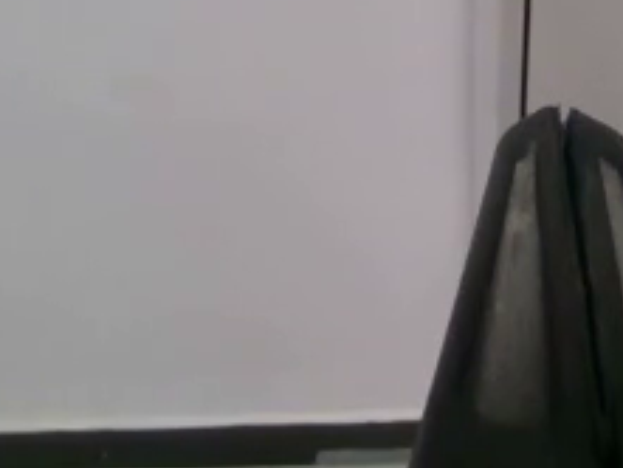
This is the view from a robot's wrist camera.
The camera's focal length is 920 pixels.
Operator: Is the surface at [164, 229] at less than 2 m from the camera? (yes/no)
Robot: Yes
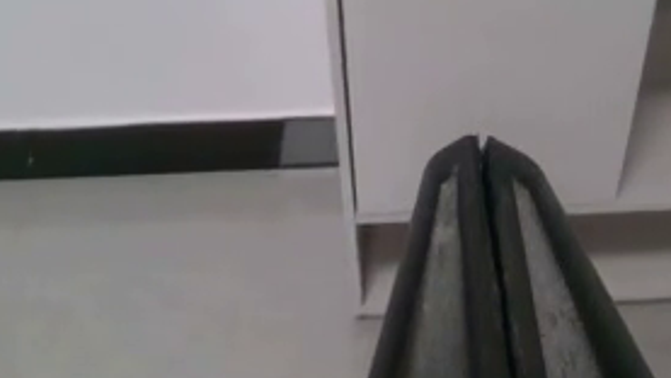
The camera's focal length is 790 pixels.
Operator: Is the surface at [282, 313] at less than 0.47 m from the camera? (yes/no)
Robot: No
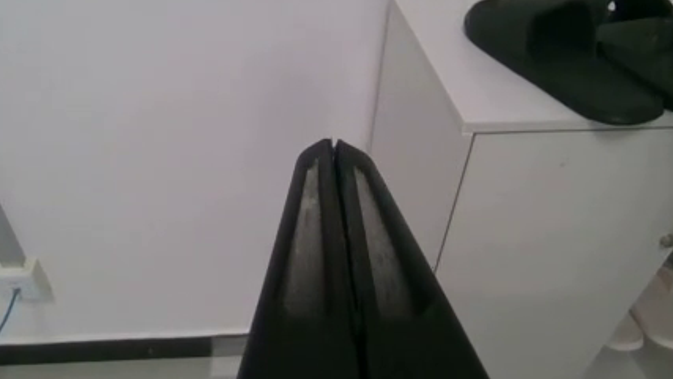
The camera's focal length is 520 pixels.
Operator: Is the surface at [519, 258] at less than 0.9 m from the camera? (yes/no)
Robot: Yes
